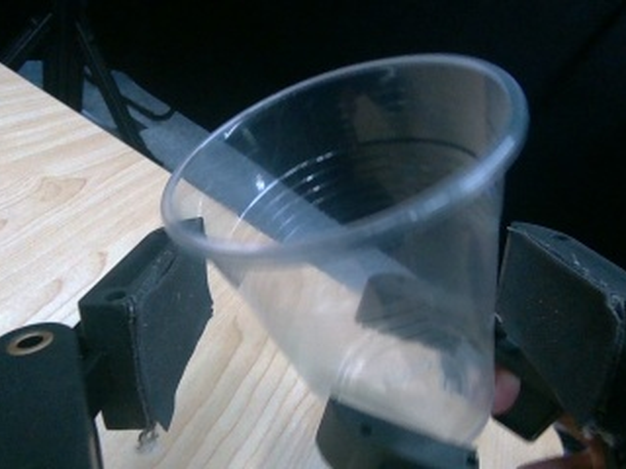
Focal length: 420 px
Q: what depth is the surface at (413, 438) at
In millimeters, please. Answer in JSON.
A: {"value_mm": 105}
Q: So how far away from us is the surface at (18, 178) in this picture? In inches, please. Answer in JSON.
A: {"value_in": 11.6}
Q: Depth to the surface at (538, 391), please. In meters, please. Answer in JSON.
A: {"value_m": 0.150}
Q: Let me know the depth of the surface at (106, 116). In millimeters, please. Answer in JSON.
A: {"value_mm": 1328}
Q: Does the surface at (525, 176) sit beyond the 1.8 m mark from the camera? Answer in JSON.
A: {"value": false}
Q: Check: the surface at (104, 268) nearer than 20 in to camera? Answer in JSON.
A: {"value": true}
